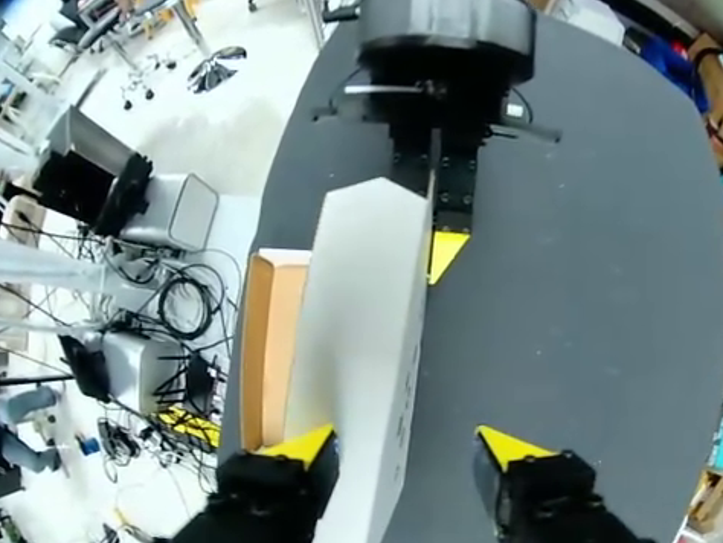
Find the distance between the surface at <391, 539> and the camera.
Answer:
It's 250 millimeters away.
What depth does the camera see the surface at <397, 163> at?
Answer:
The surface at <397, 163> sits about 169 millimeters away.
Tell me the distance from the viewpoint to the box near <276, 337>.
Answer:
Approximately 299 millimeters.
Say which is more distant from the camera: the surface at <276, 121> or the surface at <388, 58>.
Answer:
My answer is the surface at <276, 121>.
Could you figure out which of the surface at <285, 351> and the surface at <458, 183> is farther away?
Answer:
The surface at <285, 351> is more distant.
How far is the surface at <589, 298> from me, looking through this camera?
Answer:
The surface at <589, 298> sits about 274 millimeters away.
